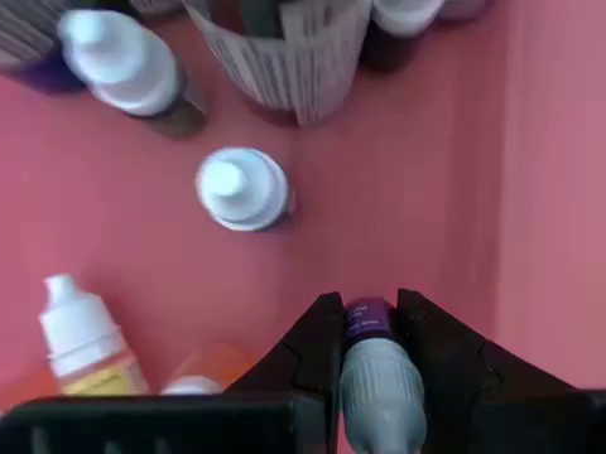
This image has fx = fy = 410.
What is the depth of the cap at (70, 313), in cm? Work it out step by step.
True size ≈ 2.8 cm
Endpoints: (55, 275), (91, 363)
Size in the image = √((91 − 55)² + (363 − 275)²) = 95 px
Distance from the camera = focal length × true size / size in the image = 410 × 2.8 / 95 = 12.1 cm
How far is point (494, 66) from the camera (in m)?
0.133
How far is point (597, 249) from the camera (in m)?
0.133
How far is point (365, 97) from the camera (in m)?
0.132
